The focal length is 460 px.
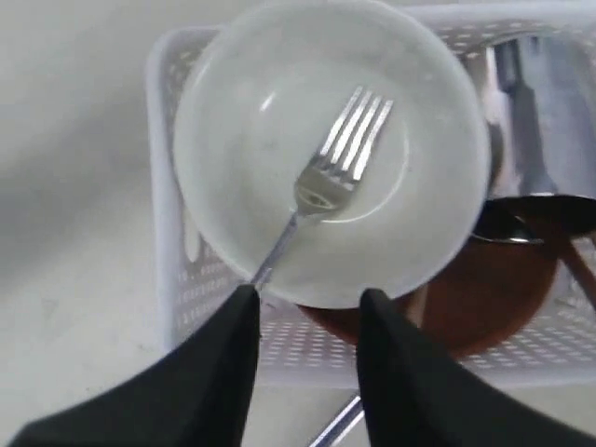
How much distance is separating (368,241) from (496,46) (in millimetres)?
101

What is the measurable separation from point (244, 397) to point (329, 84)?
0.158m

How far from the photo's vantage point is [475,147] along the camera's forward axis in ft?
0.568

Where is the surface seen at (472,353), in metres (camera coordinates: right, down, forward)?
(0.074, 0.063, 0.195)

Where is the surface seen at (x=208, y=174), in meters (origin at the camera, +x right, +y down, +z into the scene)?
(-0.039, -0.013, 0.204)

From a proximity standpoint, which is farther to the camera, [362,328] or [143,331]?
[143,331]

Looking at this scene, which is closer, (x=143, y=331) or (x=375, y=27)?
(x=375, y=27)

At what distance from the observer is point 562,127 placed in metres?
0.176

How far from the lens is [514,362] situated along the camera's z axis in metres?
0.187

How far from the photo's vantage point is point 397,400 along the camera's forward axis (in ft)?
0.258

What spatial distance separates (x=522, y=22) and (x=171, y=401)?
198 mm

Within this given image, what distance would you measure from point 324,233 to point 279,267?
0.032m

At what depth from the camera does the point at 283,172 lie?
229 mm

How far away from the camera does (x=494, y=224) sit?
0.715ft

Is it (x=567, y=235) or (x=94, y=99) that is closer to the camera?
(x=567, y=235)

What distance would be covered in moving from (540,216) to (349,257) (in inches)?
3.39

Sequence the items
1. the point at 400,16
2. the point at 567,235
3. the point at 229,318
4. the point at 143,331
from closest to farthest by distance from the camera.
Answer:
1. the point at 229,318
2. the point at 400,16
3. the point at 567,235
4. the point at 143,331

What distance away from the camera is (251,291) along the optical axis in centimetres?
11.0

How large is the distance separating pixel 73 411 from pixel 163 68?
0.548 ft

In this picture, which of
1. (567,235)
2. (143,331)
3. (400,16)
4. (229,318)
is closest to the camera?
(229,318)

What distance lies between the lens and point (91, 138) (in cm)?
29.3

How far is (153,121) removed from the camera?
0.195 m

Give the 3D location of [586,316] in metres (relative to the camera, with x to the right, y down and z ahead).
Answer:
(0.141, 0.054, 0.226)
